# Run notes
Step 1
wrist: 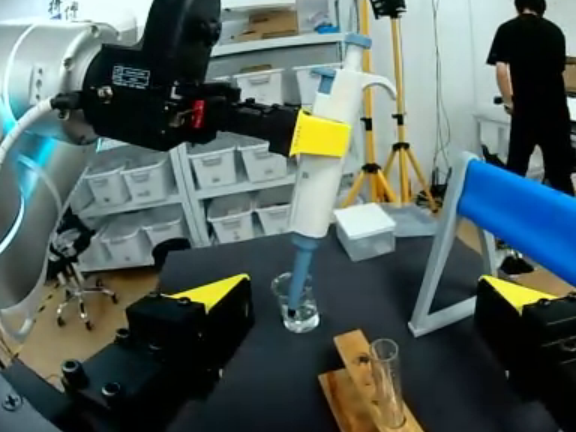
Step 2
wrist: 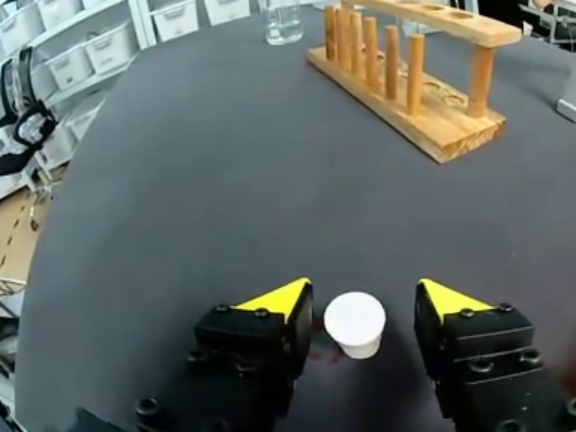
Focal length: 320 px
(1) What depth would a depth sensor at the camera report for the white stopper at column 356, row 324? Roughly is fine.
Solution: Roughly 0.1 m.
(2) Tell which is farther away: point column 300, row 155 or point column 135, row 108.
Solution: Point column 135, row 108 is further away.
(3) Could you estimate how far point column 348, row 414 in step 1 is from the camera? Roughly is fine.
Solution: It's 0.3 m away.
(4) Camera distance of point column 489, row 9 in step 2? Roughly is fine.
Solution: The depth is 1.1 m.
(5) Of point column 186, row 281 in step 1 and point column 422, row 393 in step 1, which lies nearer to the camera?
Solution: Point column 422, row 393 in step 1 is nearer.
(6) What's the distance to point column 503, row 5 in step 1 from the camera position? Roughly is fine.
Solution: Close to 2.0 m.
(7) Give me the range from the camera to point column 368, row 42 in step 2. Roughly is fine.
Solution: Roughly 0.2 m from the viewpoint.
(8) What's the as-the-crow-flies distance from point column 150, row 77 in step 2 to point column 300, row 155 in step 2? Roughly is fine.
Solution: About 0.4 m apart.
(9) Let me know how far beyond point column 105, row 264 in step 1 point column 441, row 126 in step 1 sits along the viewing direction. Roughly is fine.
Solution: About 0.3 m.
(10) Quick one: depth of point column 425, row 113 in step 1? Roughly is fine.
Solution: Looks like 2.4 m.
